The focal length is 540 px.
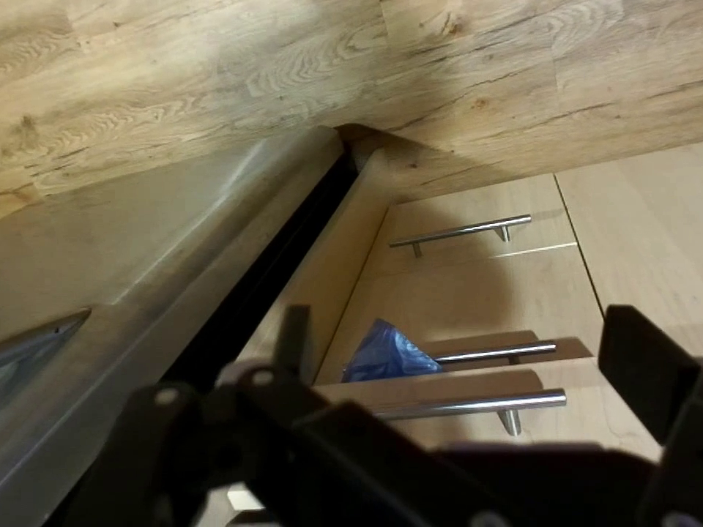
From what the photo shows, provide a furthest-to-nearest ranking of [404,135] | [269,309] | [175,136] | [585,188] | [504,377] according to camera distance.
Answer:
[175,136] > [404,135] > [585,188] > [269,309] > [504,377]

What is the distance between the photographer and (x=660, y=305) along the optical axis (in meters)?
0.537

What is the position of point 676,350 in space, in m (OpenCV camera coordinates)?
(0.077, 0.021, 0.128)

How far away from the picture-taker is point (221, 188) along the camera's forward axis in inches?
30.29

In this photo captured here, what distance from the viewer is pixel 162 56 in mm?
1103

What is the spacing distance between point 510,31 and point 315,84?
0.373m

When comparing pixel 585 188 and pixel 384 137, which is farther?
pixel 384 137

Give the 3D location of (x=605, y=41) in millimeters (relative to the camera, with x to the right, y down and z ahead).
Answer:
(438, -383, 925)

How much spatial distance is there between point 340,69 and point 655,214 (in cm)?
61.9

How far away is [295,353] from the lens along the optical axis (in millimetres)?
129

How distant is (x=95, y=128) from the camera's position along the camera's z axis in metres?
1.209

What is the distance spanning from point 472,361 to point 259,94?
78.8 cm

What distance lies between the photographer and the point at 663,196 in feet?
2.441

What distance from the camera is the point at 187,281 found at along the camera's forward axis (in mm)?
503

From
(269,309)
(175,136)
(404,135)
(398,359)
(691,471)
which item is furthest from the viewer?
(175,136)

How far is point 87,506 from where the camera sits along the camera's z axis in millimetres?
81

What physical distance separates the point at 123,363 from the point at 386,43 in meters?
0.804

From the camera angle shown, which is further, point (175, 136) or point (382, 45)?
point (175, 136)

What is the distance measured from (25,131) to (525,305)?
1.204m

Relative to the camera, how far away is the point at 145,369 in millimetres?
420

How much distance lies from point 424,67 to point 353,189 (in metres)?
0.309

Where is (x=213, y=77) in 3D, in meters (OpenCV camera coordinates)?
(-0.282, -0.381, 1.099)

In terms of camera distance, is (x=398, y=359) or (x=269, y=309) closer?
(x=398, y=359)
